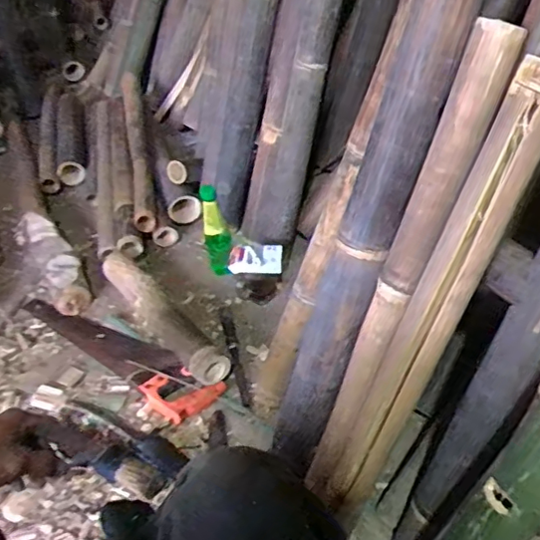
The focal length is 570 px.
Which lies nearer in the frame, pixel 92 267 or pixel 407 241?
pixel 407 241

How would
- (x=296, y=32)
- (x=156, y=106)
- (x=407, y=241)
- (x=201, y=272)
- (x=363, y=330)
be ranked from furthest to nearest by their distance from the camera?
(x=156, y=106)
(x=201, y=272)
(x=296, y=32)
(x=363, y=330)
(x=407, y=241)

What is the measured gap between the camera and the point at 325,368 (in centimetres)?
73.1

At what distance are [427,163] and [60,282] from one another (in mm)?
783

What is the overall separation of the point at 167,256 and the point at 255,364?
0.37 meters

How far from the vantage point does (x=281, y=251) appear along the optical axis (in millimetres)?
1099

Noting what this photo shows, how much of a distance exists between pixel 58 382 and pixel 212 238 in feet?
1.30

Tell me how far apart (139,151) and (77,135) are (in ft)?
1.10

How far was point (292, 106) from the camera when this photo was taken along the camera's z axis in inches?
41.12

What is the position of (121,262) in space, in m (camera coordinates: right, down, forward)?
(-0.307, -0.015, 1.175)

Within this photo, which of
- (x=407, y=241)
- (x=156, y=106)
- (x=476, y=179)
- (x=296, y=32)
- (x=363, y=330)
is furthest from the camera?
(x=156, y=106)

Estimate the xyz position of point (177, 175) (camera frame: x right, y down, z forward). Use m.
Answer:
(-0.207, -0.212, 1.284)

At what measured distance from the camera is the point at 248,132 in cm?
117.6

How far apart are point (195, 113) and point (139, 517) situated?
1.03 metres

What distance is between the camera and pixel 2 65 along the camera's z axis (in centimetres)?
177.2

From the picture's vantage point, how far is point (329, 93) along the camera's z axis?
137.1cm

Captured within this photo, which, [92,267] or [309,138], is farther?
[92,267]

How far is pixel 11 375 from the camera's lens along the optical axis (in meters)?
1.04

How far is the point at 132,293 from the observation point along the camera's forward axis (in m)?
1.09

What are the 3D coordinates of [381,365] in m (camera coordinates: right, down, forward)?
(0.131, 0.112, 0.672)

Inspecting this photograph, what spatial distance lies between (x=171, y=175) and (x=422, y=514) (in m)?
0.88

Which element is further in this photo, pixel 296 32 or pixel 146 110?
pixel 146 110

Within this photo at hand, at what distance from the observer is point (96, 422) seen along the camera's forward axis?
957 millimetres
